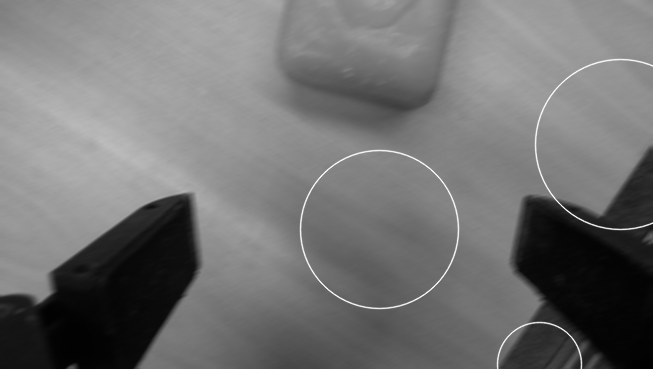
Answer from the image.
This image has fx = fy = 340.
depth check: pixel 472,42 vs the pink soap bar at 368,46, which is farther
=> Pixel 472,42
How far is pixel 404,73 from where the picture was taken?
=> About 4.0 inches
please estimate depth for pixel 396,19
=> About 4.0 inches
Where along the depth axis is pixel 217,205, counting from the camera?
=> About 5.3 inches
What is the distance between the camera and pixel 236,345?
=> About 5.5 inches
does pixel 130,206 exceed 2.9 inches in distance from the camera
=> Yes
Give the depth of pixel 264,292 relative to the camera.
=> About 5.4 inches
